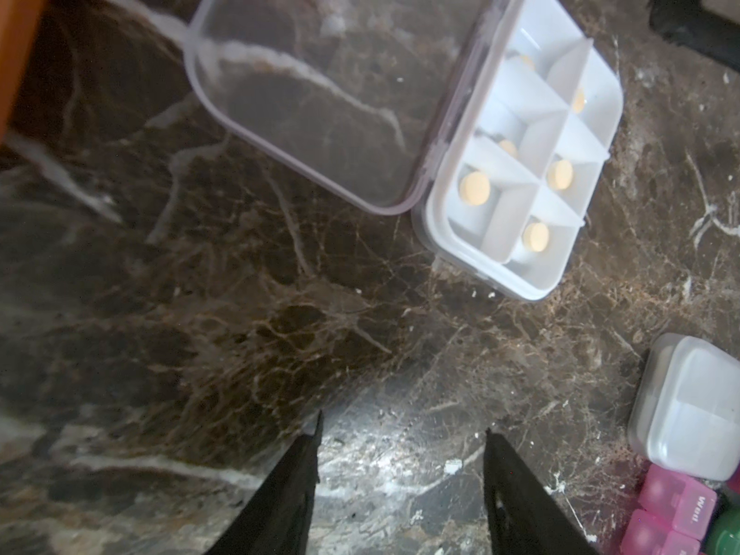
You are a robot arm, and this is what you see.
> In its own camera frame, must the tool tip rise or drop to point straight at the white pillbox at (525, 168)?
Up.
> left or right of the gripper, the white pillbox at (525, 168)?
Right.
